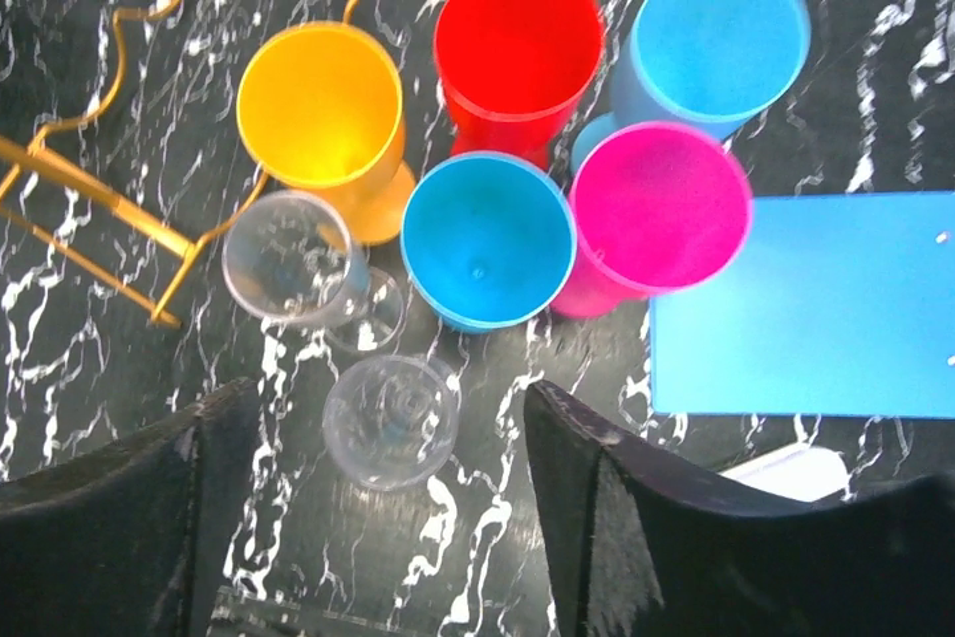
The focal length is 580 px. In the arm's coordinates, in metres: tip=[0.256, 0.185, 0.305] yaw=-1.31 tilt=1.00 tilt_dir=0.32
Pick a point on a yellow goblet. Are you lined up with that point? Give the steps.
Yellow goblet: at (321, 126)
Going straight down, the gripper lands at: (437, 395)
Offset right in the picture ≈ -0.064 m
Offset up in the picture ≈ 0.163 m
Picture right, in the arm's axes = (cos(yaw), sin(yaw)) = (cos(-1.31), sin(-1.31)) = (0.258, -0.966)
Picture up, in the arm's axes = (-sin(yaw), cos(yaw)) = (0.966, 0.258)
Move = offset right · picture right + offset up · picture up = -0.064 · (0.258, -0.966) + 0.163 · (0.966, 0.258) = (0.141, 0.104) m
Goal = tip + move = (0.256, 0.185) + (0.141, 0.104) = (0.397, 0.289) m
Distance to move = √(0.141² + 0.104²) = 0.175 m
Lined up (within 0.02 m)? 0.175 ≥ 0.02, so no
